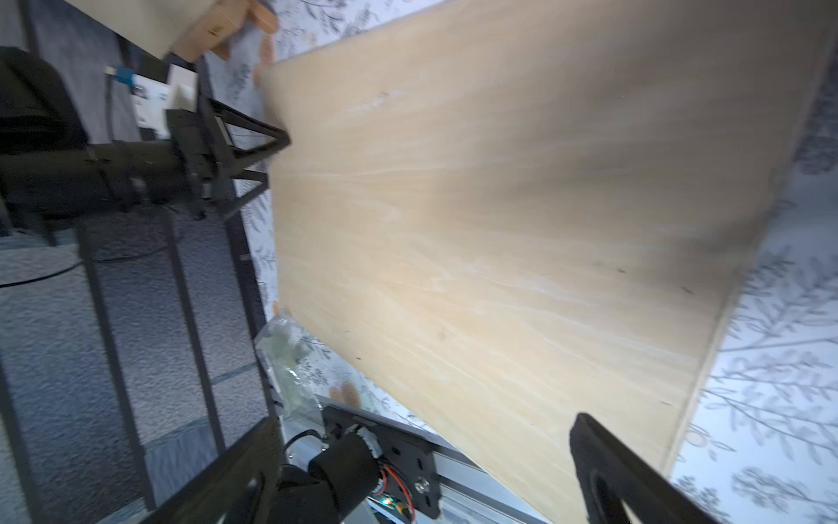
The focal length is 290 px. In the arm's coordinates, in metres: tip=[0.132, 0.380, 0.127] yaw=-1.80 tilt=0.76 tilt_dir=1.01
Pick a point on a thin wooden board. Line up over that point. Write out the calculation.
Thin wooden board: at (525, 175)
Spot straight below the gripper: (553, 317)
Offset right in the image ≈ -0.024 m
Offset up in the image ≈ 0.078 m
Image right, in the arm's axes = (cos(yaw), sin(yaw)) = (cos(-1.80), sin(-1.80)) = (-0.227, -0.974)
Image up, in the arm's axes = (-sin(yaw), cos(yaw)) = (0.974, -0.227)
Move = offset right × image right + offset up × image up = -0.024 × (-0.227, -0.974) + 0.078 × (0.974, -0.227) = (0.081, 0.006) m
New position = tip + move = (0.132, 0.380) + (0.081, 0.006) = (0.213, 0.386) m
Length of the move = √(0.081² + 0.006²) = 0.081 m
Already lined up (within 0.02 m)? 0.081 ≥ 0.02, so no
